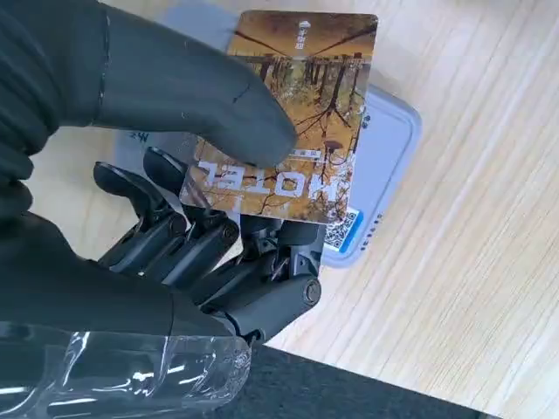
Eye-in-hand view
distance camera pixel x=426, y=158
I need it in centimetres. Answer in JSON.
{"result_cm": 19.8}

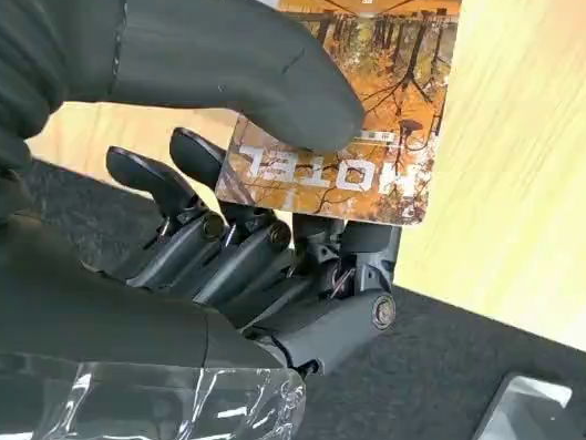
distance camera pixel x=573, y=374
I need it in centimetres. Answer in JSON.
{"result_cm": 149.4}

